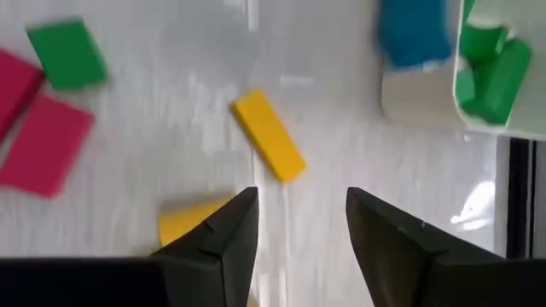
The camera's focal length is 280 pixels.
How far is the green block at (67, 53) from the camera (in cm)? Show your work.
Physical span: about 3.3 cm
Edge pixels: (42, 65), (94, 41)
Apparent span = sqrt((94 - 42)^2 + (65 - 41)^2) = 57 px
Depth = focal length * physical span / apparent span = 280 * 3.3 / 57 = 16.2 cm
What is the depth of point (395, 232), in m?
0.070
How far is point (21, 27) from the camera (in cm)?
17.7
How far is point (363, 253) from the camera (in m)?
0.090
